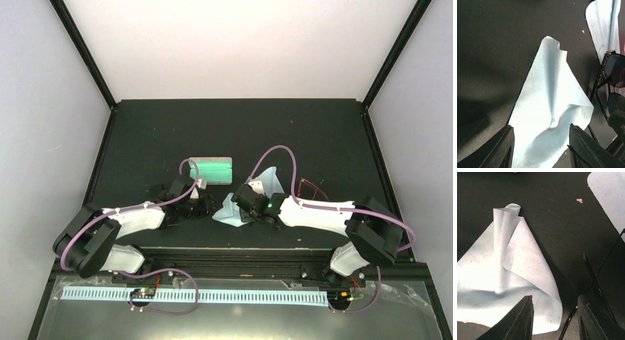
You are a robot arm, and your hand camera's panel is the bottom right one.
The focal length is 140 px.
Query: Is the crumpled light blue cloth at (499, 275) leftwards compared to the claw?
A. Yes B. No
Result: A
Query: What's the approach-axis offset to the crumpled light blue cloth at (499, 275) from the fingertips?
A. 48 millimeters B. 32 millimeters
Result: A
